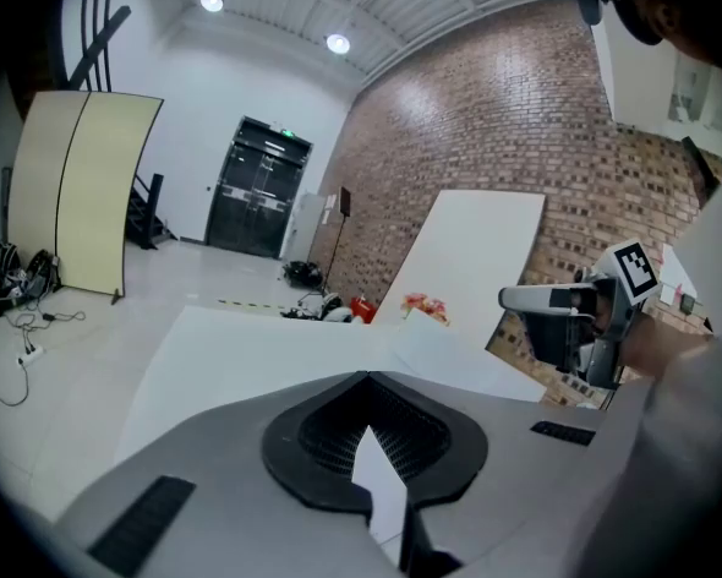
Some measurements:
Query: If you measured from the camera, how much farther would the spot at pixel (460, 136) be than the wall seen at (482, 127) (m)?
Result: 0.20
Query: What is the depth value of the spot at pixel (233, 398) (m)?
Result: 0.23
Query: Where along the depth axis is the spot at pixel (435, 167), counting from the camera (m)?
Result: 1.64
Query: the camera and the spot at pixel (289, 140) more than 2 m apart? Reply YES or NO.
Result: YES.
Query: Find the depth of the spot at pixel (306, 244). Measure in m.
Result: 4.19
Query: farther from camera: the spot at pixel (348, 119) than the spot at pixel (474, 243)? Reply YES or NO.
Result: YES.
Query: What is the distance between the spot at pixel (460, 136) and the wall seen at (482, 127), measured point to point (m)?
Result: 0.25
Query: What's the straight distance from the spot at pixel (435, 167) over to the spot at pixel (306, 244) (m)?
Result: 3.29
